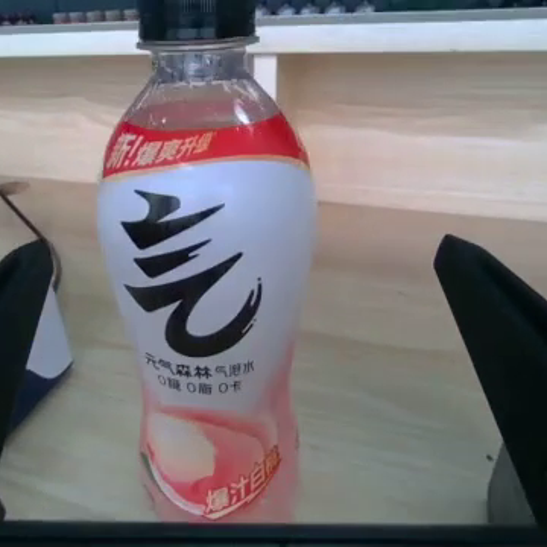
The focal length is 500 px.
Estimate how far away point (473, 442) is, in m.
0.244
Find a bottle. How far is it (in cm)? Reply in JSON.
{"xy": [207, 204], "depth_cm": 11.6}
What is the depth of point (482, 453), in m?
0.239
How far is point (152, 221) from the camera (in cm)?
11.9
